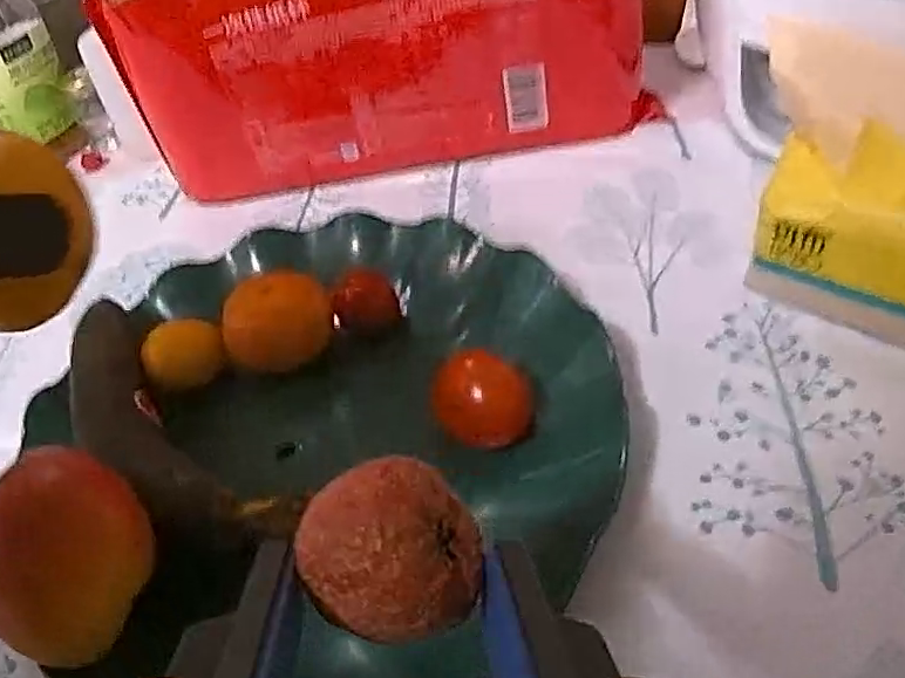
Question: If this photo were flipped upside down, would the dark banana appear above the rough brown round fruit at pixel (388, 547)?
[A] no [B] yes
Answer: [A] no

Question: If the rough brown round fruit at pixel (388, 547) were spun around to face directly toward the dark banana, which side of the picture would it be facing, left or right?
[A] left [B] right
Answer: [A] left

Question: After exchanging the two side halves of this picture, would the left half contain the red-yellow apple?
[A] no [B] yes
Answer: [A] no

Question: If the rough brown round fruit at pixel (388, 547) were nudged slightly leftward in the image, would it get farther sideways from the red-yellow apple?
[A] yes [B] no
Answer: [B] no

Question: If the rough brown round fruit at pixel (388, 547) and the small yellow fruit at pixel (184, 350) were slid sideways until both sat on one line of sight from the camera, which would be hidden behind the other, the rough brown round fruit at pixel (388, 547) or the small yellow fruit at pixel (184, 350)?
[A] the rough brown round fruit [B] the small yellow fruit
Answer: [B] the small yellow fruit

Question: If only a small patch of counter is free, is the rough brown round fruit at pixel (388, 547) the worse one to put there rather than the red-yellow apple?
[A] yes [B] no
Answer: [B] no

